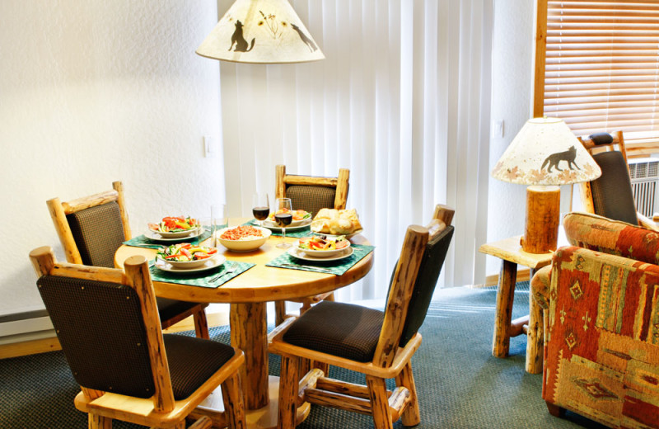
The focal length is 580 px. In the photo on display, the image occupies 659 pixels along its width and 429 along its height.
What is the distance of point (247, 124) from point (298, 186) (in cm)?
52

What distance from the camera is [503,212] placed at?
13.2 feet

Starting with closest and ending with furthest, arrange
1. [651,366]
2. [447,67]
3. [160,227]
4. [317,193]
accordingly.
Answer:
[651,366]
[160,227]
[317,193]
[447,67]

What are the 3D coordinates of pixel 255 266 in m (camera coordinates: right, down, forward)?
(-0.26, 0.18, 2.02)

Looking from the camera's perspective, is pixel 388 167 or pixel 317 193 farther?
pixel 388 167

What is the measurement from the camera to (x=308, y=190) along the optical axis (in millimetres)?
2949

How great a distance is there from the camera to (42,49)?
283cm

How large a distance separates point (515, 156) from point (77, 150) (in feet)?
7.06

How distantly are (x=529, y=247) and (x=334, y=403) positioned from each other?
3.86 ft

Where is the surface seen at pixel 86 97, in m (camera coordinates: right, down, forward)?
(-1.24, -0.59, 2.96)

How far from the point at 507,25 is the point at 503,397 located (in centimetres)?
238

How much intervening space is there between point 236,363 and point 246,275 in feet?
0.95

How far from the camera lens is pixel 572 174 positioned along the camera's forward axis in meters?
2.46

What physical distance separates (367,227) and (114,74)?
166cm

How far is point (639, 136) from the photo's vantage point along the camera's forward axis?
4242mm

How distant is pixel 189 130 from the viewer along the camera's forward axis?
3.20m

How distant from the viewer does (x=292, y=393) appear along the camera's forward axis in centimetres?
215

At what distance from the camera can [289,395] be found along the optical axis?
2150 millimetres

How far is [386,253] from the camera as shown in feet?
11.9

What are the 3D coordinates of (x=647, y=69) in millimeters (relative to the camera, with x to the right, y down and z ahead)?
(2281, -1038, 4176)

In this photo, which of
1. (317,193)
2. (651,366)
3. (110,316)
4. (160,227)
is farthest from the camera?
(317,193)

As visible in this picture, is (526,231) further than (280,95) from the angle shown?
No

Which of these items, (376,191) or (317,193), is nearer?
(317,193)
